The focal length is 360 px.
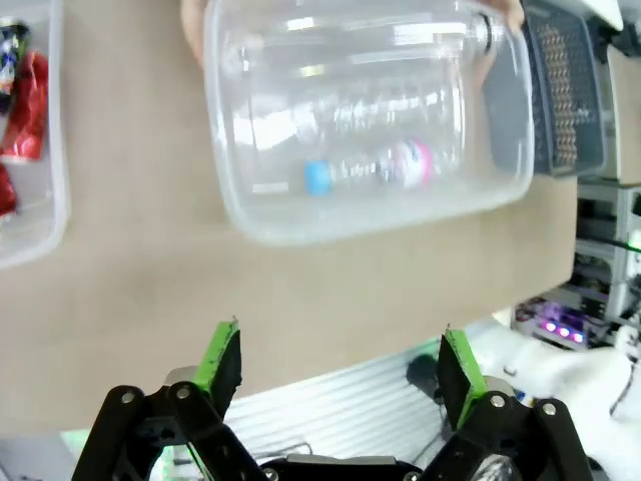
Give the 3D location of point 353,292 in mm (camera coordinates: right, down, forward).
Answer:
(45, 65, 504)

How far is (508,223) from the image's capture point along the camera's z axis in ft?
1.987

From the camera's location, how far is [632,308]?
53.40 inches

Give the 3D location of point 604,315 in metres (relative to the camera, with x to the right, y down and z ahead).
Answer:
(1.365, 0.334, 1.346)

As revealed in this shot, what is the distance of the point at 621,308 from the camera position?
1293 millimetres

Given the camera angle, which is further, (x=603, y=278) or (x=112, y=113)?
(x=603, y=278)

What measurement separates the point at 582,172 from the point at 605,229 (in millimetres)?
1777

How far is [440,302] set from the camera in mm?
571

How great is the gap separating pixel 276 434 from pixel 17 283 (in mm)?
548

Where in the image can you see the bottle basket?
(215, 120)

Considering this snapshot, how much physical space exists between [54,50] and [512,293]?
0.836 meters

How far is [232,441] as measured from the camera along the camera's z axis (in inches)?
3.12

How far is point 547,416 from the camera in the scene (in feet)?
0.267

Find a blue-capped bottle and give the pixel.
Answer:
(361,171)

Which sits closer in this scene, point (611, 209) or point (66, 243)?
point (66, 243)

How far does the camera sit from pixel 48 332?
352mm

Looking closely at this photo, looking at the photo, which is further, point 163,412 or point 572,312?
point 572,312

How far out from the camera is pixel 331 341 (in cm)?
50.5

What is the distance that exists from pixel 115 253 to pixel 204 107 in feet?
0.647
